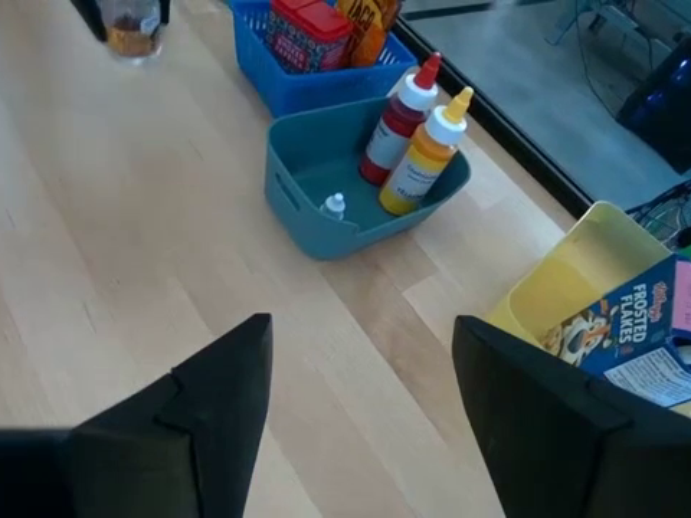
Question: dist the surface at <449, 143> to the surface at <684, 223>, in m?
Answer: ~1.652 meters

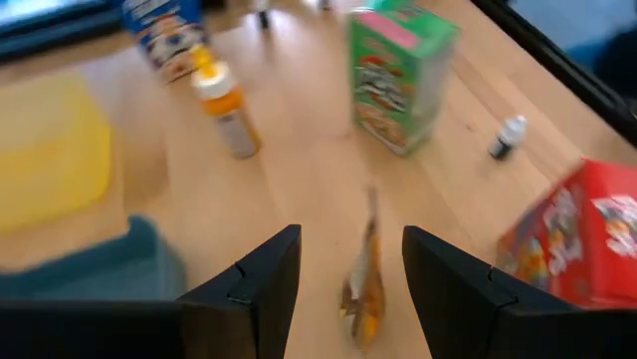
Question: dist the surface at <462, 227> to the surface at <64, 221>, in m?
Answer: ~0.371 meters

